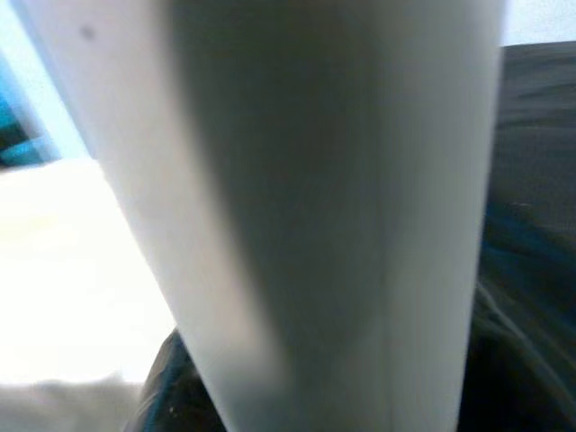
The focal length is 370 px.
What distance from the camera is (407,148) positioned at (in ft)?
0.171

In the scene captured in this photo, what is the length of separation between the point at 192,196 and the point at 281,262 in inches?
0.92

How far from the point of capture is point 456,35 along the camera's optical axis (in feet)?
0.232

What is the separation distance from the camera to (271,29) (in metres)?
0.046

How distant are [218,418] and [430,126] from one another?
60 mm

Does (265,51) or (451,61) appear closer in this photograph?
(265,51)

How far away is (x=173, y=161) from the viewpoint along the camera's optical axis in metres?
0.070

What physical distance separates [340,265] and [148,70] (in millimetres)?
63

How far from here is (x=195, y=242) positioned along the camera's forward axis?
6.1cm

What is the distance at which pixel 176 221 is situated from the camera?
71mm

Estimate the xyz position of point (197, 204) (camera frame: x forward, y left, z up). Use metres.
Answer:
(0.060, 0.015, 0.001)

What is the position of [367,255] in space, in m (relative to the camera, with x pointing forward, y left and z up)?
(0.049, -0.011, -0.006)

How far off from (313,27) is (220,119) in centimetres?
1.8

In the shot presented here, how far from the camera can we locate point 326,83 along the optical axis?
0.046 metres

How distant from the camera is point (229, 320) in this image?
0.185 ft

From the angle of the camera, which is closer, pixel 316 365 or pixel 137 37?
pixel 316 365

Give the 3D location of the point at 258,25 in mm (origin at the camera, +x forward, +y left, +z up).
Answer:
(47, 4, 24)

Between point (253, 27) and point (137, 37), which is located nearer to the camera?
point (253, 27)

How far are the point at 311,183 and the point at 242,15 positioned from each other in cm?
2.4

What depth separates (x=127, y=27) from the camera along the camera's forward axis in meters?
0.092

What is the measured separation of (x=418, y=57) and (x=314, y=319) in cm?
4.4
